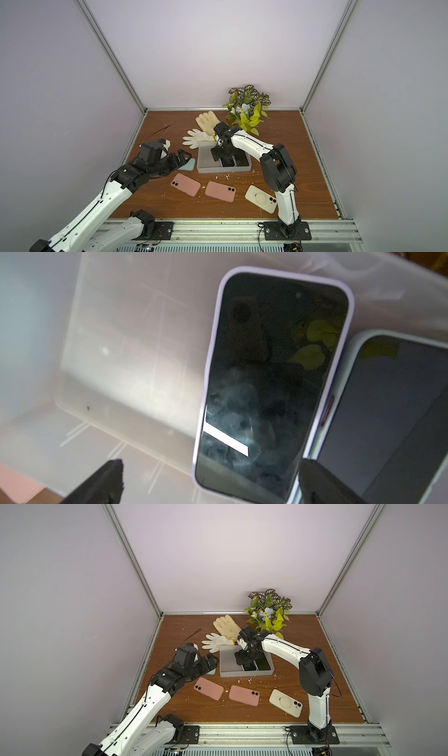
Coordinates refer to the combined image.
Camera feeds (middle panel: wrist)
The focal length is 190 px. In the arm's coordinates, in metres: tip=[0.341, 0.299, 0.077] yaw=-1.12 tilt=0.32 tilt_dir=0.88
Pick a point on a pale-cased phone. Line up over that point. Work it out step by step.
Pale-cased phone: pixel (396, 421)
Spot straight below the gripper: (208, 426)
Error right in the picture ≈ 0.117 m
Error up in the picture ≈ 0.011 m
Picture right, in the arm's axes = (cos(yaw), sin(yaw)) = (cos(-1.12), sin(-1.12)) = (0.436, -0.900)
Picture up, in the arm's axes = (-sin(yaw), cos(yaw)) = (0.900, 0.436)
Move = error right * picture right + error up * picture up = 0.117 * (0.436, -0.900) + 0.011 * (0.900, 0.436) = (0.061, -0.101) m
Target = tip + move = (0.341, 0.299) + (0.061, -0.101) = (0.402, 0.198) m
Length of the move = sqrt(0.061^2 + (-0.101)^2) = 0.118 m
Lined up before the move (within 0.02 m)? 0.118 >= 0.02, so no
